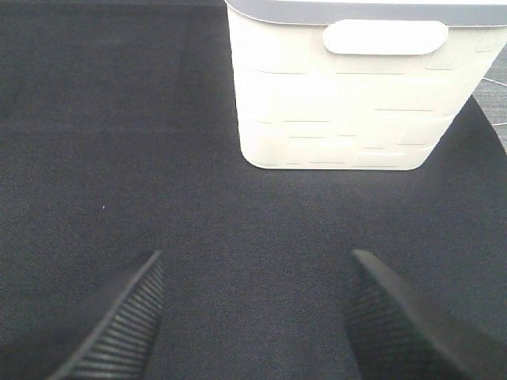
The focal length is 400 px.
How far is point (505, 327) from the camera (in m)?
0.345
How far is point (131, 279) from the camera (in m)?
0.101
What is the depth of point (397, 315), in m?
0.091
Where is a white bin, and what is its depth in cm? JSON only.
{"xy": [341, 104], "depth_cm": 36.5}
